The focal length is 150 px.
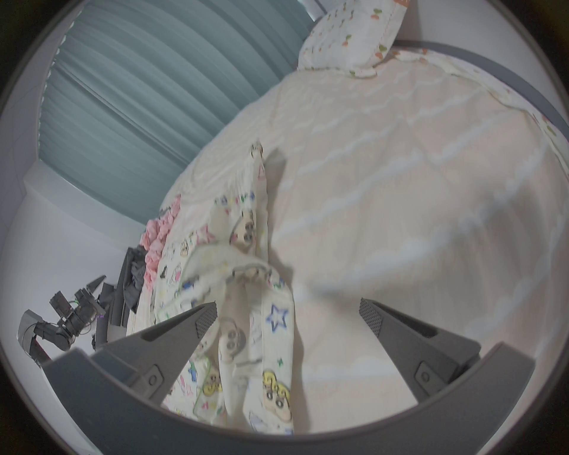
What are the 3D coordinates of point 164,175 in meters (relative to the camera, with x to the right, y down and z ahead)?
(-1.373, -0.602, 1.429)

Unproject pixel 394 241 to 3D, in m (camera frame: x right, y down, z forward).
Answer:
(0.087, 0.011, 0.105)

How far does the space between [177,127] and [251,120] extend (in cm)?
108.7

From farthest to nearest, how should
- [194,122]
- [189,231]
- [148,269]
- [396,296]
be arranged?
[194,122] → [148,269] → [189,231] → [396,296]

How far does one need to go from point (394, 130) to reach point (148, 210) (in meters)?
2.762

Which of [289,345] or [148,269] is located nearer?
[289,345]

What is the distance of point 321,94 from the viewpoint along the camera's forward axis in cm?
29.7

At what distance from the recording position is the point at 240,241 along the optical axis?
0.172m

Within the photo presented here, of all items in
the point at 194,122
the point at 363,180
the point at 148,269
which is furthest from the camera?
the point at 194,122

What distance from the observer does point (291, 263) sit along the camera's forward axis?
0.507ft

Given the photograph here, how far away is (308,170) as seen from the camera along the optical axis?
0.203 meters

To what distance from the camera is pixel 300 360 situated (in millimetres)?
107

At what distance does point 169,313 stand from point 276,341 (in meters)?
0.108

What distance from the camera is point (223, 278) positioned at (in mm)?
134

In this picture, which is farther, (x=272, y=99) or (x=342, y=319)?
(x=272, y=99)

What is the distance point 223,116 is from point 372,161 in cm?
142.5

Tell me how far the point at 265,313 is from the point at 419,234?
15.4 centimetres

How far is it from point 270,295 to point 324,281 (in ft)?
0.183

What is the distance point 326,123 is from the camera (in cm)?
22.8

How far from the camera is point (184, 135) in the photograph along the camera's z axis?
1141 mm

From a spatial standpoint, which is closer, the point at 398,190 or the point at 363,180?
the point at 398,190

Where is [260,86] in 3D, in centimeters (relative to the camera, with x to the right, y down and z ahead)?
(-18.6, -111.1, 93.7)

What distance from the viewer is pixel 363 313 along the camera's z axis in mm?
84
